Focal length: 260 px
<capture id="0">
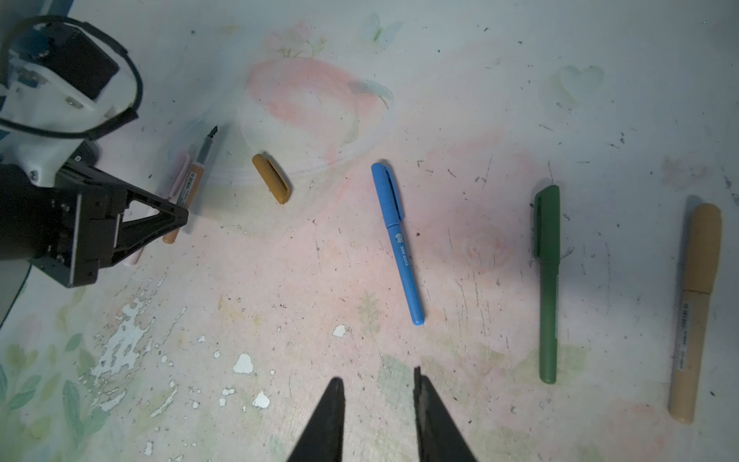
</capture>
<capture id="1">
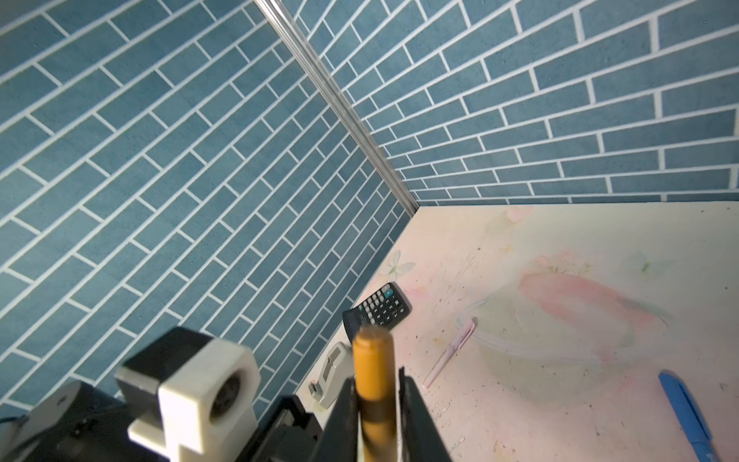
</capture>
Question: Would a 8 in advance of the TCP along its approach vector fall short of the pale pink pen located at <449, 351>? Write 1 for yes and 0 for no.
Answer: 1

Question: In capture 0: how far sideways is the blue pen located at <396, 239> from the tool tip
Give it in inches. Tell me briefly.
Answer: About 0.8 in to the right, I think.

